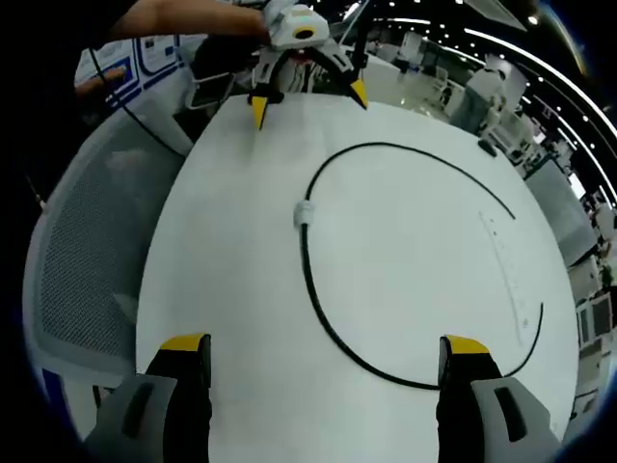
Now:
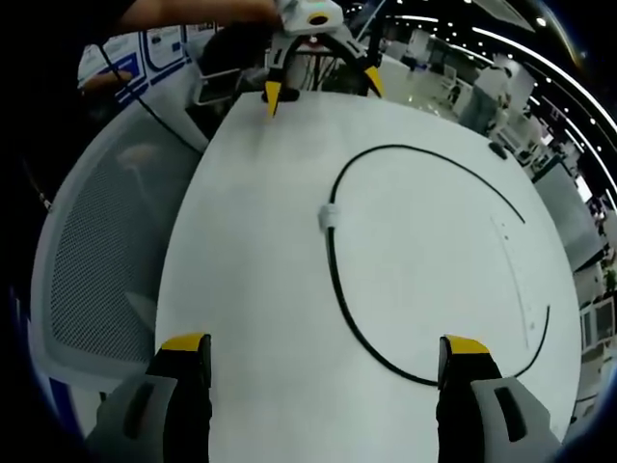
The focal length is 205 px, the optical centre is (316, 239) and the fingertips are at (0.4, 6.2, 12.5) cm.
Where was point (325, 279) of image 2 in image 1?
[298, 276]
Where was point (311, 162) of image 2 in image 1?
[292, 162]
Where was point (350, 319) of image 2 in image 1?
[324, 319]
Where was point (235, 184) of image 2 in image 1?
[217, 187]
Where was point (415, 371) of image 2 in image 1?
[403, 374]
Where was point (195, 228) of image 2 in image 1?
[177, 230]
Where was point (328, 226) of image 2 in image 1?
[302, 223]
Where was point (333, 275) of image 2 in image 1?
[306, 273]
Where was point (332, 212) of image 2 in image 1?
[306, 209]
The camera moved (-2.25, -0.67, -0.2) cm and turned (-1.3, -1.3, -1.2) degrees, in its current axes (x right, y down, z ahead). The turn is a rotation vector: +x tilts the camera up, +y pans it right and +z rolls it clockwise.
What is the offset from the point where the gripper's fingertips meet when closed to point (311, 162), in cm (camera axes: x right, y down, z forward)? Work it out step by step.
Match in image 1: (292, 162)
Lens distortion: too large to triangulate
Depth ~ 31.6 cm
Right of the camera ~ -0.8 cm
Down from the camera ~ -12.5 cm
From the fingertips = (right, down, depth) - fingertips = (-0.8, -12.5, 31.6) - (0.4, 6.2, 12.5) = (-1.2, -18.7, 19.1) cm
Would closing now pinch that exact spot? no
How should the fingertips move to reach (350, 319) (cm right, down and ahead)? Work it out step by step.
Match in image 1: (324, 319)
Lens distortion: too large to triangulate
Depth ~ 19.9 cm
Right of the camera ~ 3.5 cm
Down from the camera ~ 8.3 cm
From the fingertips = (right, down, depth) - fingertips = (3.5, 8.3, 19.9) - (0.4, 6.2, 12.5) = (3.1, 2.1, 7.4) cm
Would closing now pinch that exact spot? no
